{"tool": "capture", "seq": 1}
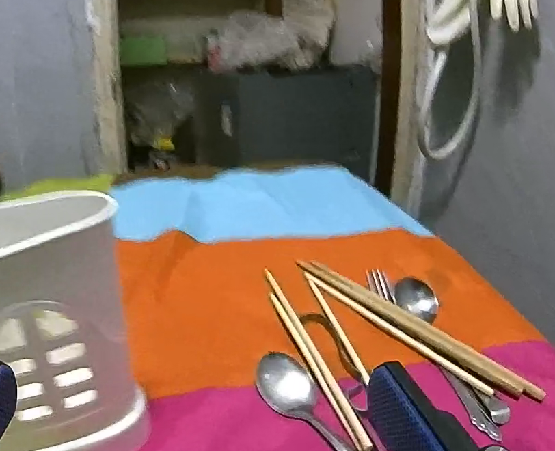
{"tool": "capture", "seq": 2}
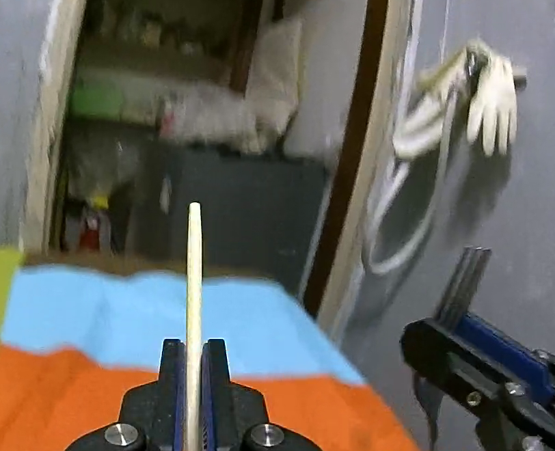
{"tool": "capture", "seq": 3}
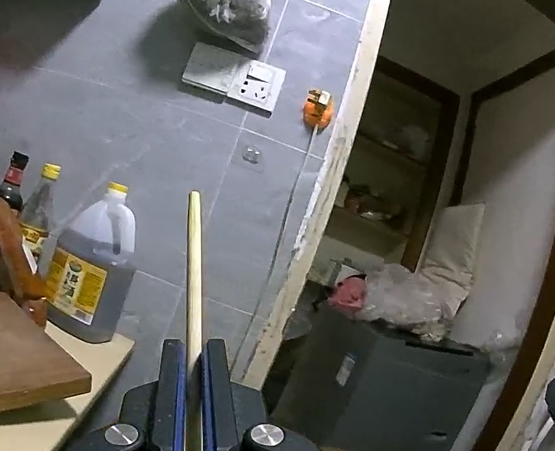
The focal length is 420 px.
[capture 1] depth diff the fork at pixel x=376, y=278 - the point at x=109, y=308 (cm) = 18.9
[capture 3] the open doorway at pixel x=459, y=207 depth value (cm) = 174.6
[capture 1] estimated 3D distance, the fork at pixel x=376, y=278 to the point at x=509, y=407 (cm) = 16.1
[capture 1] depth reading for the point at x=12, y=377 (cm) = 9.0
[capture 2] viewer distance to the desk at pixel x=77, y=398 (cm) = 26.3
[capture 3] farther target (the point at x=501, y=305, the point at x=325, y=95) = point at x=501, y=305
